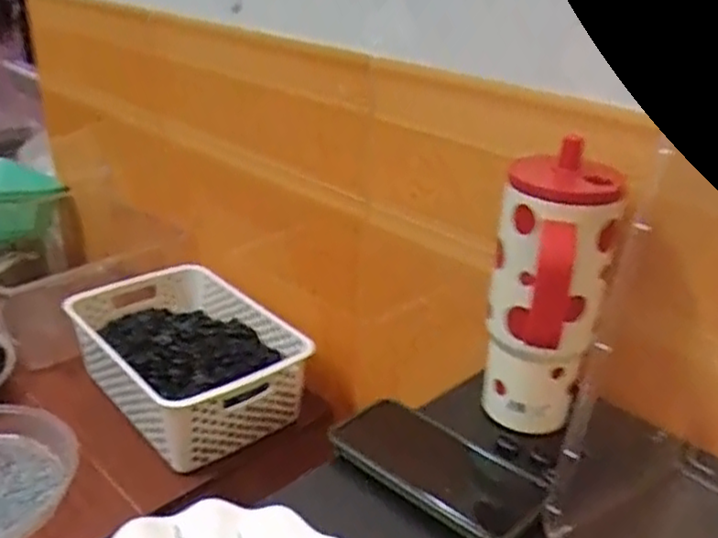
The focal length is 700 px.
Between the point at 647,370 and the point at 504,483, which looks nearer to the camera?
the point at 647,370

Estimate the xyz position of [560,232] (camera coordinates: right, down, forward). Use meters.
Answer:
(0.138, -0.025, 0.482)

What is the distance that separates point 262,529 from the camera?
0.460 m

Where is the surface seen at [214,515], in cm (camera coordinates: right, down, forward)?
(-9.4, 16.1, 45.9)

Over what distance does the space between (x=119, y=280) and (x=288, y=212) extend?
0.950 feet

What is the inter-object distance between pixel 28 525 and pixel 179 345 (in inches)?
10.27

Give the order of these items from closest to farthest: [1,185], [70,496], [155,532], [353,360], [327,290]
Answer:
[155,532], [70,496], [353,360], [327,290], [1,185]

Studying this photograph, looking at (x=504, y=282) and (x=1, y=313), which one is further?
(x=1, y=313)

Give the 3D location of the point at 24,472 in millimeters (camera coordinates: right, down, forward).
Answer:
(-383, 233, 807)

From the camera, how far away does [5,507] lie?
76.2 centimetres

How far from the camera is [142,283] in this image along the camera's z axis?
1.032 m

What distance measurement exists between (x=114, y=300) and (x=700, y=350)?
0.768m

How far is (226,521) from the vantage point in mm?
460

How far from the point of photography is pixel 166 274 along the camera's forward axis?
1.049 meters

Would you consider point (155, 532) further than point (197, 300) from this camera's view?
No

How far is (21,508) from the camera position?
75.8 cm

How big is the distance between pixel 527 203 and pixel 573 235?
42mm

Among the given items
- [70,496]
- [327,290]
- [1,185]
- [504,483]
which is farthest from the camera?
[1,185]

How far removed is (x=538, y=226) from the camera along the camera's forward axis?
1.656 ft

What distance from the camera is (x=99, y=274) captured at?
105.6 centimetres

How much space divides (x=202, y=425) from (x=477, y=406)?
334mm

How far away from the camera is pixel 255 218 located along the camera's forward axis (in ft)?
3.785

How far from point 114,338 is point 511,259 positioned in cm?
59.9
